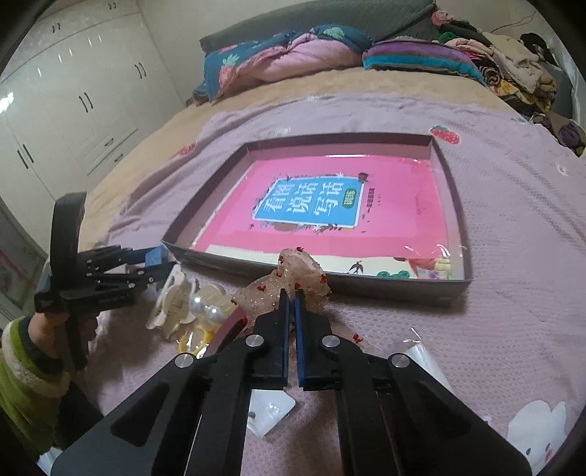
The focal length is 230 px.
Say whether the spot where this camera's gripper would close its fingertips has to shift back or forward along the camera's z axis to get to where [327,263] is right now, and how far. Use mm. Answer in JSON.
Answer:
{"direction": "forward", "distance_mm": 70}

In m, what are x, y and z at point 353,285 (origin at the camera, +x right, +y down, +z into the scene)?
(0.044, 0.032, 0.154)

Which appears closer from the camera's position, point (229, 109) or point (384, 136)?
point (384, 136)

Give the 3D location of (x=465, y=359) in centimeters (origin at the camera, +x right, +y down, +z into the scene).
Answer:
(12.7, 8.7, 10.9)

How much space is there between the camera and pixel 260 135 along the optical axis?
1.400 feet

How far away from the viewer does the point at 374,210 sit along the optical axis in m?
0.22

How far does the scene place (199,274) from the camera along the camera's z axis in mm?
233

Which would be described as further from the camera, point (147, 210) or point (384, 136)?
point (147, 210)

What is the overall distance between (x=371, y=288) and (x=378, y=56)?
111.9 centimetres

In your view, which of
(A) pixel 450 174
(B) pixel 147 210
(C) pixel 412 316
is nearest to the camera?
(C) pixel 412 316

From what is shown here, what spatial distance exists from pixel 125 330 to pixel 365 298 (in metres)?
0.27

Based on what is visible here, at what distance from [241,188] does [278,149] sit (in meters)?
0.09

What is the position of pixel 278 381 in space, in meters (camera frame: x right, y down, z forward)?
(-0.004, 0.048, 0.066)

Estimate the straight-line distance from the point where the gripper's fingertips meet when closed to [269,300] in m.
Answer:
0.02

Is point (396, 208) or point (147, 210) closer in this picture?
point (396, 208)

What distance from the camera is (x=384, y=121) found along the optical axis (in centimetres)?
35.6

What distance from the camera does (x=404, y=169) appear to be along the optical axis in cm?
25.8

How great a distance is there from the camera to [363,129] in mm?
349

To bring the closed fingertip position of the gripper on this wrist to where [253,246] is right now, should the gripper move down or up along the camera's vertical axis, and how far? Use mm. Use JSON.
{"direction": "up", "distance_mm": 30}

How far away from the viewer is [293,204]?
0.26 meters

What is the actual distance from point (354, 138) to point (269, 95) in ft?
2.32

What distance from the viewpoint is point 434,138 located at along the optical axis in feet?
0.76

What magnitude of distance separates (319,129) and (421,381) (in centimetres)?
41.1

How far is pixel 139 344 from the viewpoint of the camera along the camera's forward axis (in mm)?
189

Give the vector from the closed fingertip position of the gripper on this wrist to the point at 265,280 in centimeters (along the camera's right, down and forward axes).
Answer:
(-1.8, -0.9, 2.1)

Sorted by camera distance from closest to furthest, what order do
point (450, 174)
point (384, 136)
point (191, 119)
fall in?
point (450, 174) < point (384, 136) < point (191, 119)

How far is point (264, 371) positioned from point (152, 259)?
0.749ft
